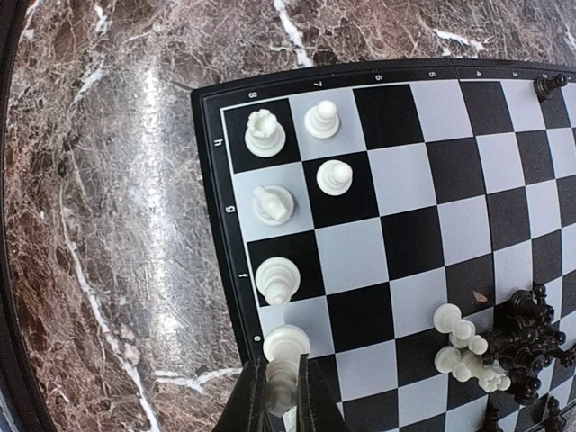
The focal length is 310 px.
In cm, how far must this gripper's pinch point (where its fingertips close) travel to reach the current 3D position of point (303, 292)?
5.1

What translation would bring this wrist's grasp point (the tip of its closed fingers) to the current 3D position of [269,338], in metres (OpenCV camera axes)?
(-0.005, -0.001, 0.030)

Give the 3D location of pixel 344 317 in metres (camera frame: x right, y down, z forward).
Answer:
(0.031, 0.048, 0.141)

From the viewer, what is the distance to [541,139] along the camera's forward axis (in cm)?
13.8

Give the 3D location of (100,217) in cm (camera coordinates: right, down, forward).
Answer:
(-10.3, 0.0, 15.7)

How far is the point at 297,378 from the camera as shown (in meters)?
0.08

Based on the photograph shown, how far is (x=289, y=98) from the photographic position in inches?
5.47

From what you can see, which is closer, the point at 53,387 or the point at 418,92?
the point at 418,92

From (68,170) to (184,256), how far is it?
0.303 feet

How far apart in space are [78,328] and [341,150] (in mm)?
188

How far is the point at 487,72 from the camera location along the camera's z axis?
138 millimetres

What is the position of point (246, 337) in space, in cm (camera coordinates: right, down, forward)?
(-1.6, 5.9, 14.2)

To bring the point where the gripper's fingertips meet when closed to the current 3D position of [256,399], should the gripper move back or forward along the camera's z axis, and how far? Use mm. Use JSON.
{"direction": "back", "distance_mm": 27}

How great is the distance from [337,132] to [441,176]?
0.06 m

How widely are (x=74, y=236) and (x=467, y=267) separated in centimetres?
22.3

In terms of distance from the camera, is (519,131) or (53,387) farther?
(53,387)

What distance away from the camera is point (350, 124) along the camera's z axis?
0.457 ft

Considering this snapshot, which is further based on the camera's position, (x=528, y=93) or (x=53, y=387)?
(x=53, y=387)

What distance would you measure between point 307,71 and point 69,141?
146 millimetres

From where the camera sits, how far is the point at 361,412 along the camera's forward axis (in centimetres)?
14.3

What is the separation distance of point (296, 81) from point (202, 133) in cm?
5.2

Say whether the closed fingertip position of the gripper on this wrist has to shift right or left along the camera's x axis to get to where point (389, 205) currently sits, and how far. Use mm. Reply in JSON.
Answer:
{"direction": "right", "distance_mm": 51}

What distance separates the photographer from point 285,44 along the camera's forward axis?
15.4 cm

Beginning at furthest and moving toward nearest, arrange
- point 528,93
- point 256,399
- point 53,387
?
1. point 53,387
2. point 528,93
3. point 256,399

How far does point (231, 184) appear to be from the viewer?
0.14 m

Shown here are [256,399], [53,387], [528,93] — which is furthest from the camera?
[53,387]

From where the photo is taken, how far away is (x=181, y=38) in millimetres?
154
